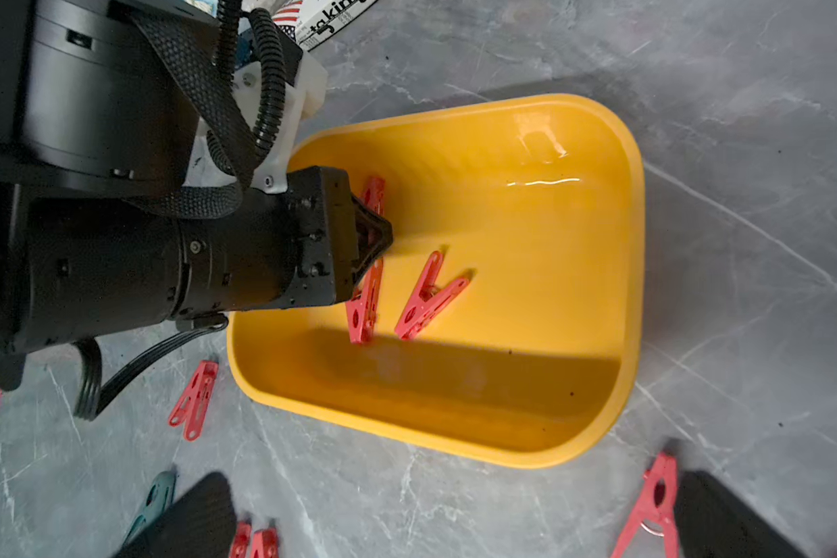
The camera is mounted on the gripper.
(1) Does the end effector have to travel left to line up with the slanted red plastic clothespin @ 191,407?
Solution: yes
(2) Does the end effector have to travel left to line up with the straighter red plastic clothespin @ 425,303?
Solution: yes
(3) how far ahead of the gripper tips is the slanted red plastic clothespin @ 191,407 along its axis
Solution: 20.2 centimetres
(4) What forward advance puts the fingertips level with the straighter red plastic clothespin @ 425,303?
Solution: 17.7 centimetres
